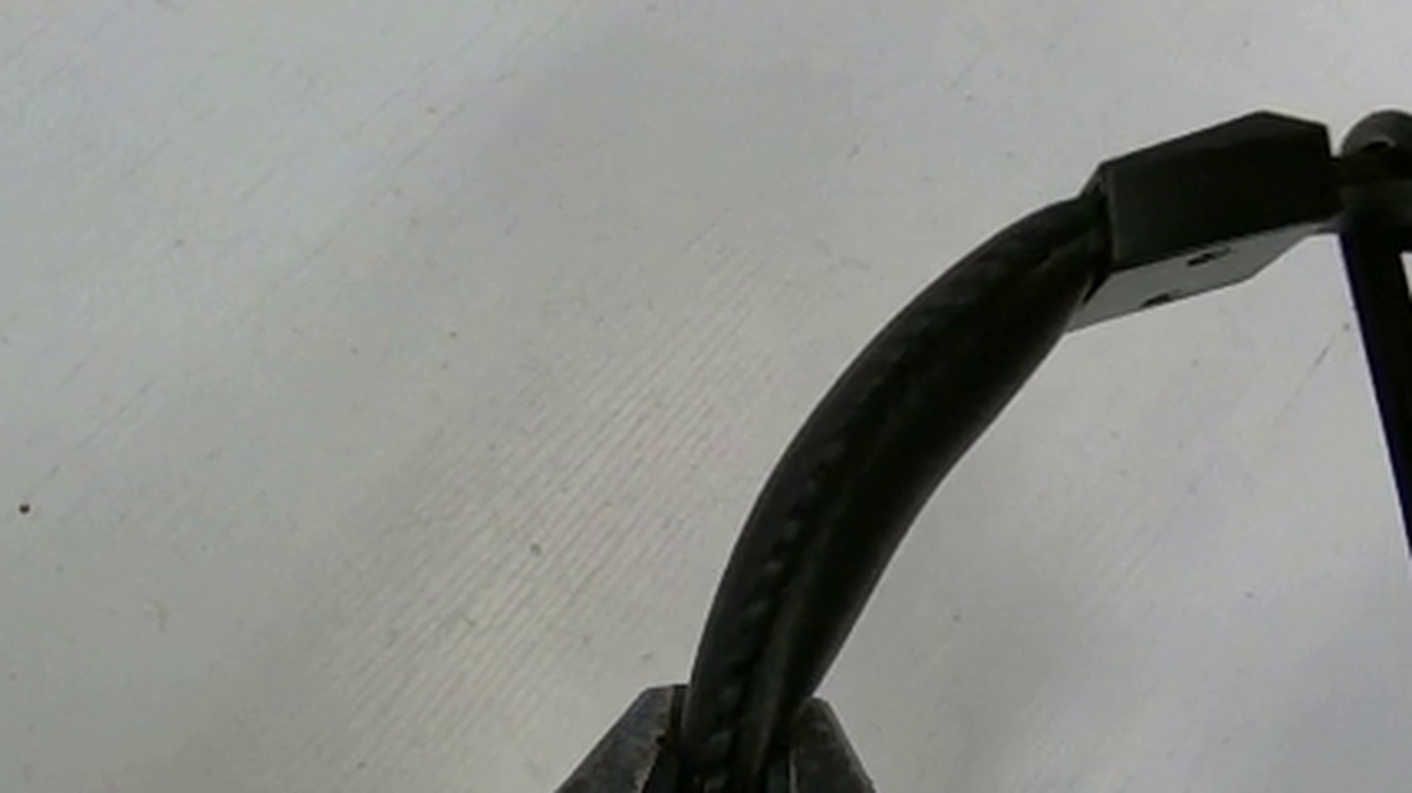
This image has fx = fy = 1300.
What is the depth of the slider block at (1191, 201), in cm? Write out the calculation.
True size ≈ 1.7 cm
Edges: (1173, 138), (1216, 286)
Size in pixels = √((1216 - 1173)² + (286 - 138)²) = 154 px
Distance from the camera = focal length · true size / size in pixels = 1300 · 1.7 / 154 = 14.4 cm
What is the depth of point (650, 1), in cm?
35.5
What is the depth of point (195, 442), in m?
0.311
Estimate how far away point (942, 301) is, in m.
0.128
